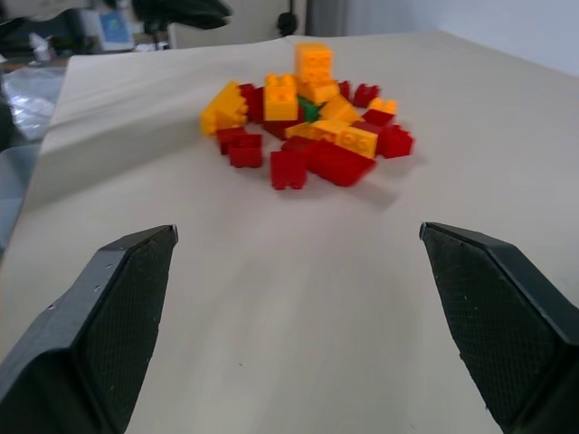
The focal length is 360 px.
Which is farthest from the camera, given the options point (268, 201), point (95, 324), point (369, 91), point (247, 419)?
point (369, 91)

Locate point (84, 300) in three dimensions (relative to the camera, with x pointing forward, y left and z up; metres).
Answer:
(0.062, 0.035, -0.015)

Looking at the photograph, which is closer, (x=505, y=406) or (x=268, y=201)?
(x=505, y=406)

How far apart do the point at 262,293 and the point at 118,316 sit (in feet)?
0.541

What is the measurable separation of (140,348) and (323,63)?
363 mm

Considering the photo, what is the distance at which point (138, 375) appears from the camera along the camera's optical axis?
0.073 m

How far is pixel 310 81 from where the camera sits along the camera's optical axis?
373 mm

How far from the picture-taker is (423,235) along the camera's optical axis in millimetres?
104

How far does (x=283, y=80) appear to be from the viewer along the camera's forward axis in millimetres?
372

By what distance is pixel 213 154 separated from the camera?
1.191 ft

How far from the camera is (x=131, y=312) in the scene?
7.1 centimetres

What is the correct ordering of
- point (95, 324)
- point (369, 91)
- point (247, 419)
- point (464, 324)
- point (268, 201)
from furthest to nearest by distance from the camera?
point (369, 91) → point (268, 201) → point (247, 419) → point (464, 324) → point (95, 324)

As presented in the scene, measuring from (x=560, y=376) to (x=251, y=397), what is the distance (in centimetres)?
14.7

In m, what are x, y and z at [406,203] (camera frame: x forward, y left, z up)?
(0.306, -0.105, 0.010)

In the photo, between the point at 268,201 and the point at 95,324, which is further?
the point at 268,201

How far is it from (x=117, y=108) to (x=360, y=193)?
1.090 feet

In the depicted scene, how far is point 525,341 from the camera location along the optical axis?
0.205 feet

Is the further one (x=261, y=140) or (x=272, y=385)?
(x=261, y=140)

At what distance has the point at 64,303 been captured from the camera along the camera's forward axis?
61 millimetres

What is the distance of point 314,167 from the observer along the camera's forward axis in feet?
1.056

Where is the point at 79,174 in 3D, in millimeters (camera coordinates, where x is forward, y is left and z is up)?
(334, 193, 39)

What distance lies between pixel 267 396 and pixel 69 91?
0.505 metres

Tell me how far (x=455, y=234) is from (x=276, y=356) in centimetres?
13.7
